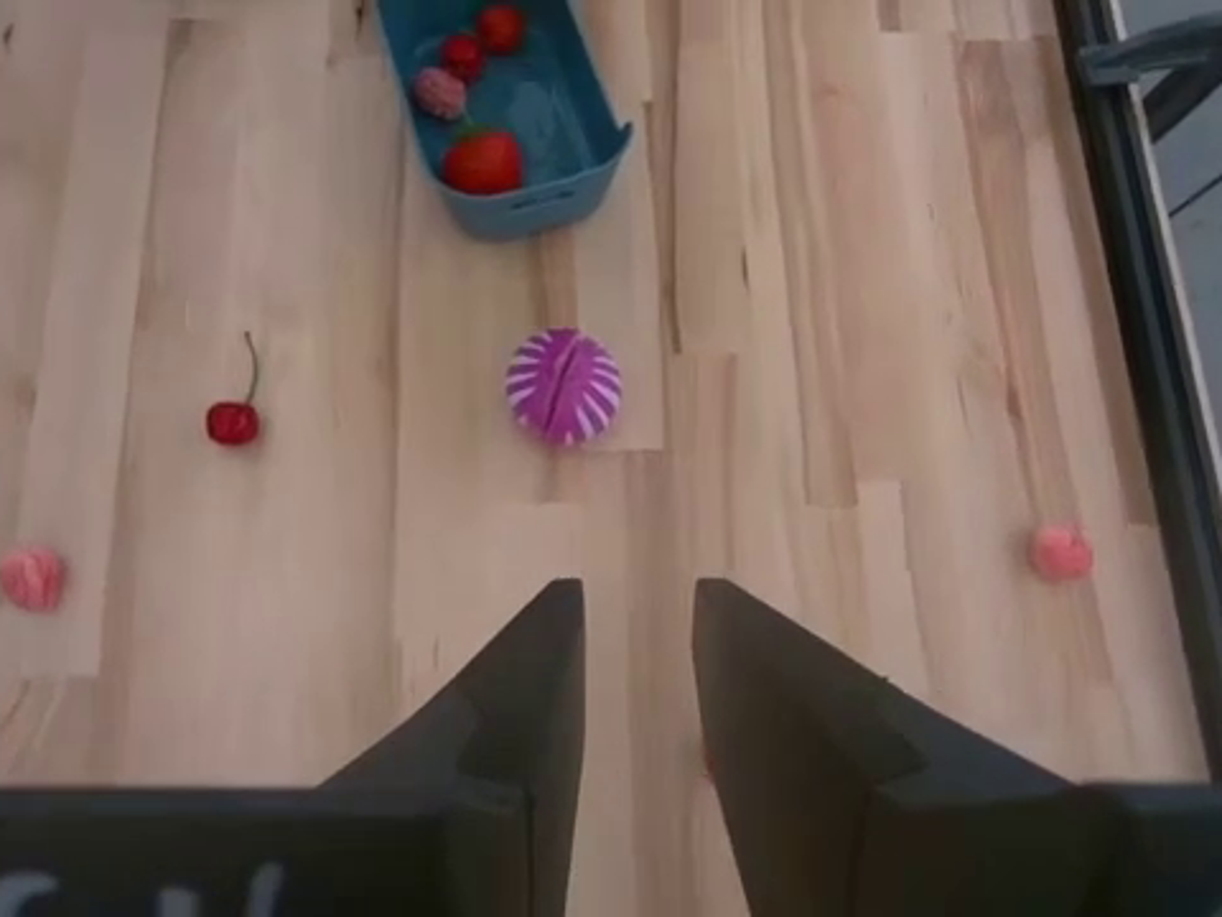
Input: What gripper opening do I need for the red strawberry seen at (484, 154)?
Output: Roughly 4.0 cm.
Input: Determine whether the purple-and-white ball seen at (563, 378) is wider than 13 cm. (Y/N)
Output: N
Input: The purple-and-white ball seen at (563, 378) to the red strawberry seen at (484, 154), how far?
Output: ~12.9 cm
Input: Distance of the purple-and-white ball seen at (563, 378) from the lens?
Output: Depth: 38.8 cm.
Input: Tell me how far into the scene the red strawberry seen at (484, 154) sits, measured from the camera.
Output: About 42.0 cm from the camera.
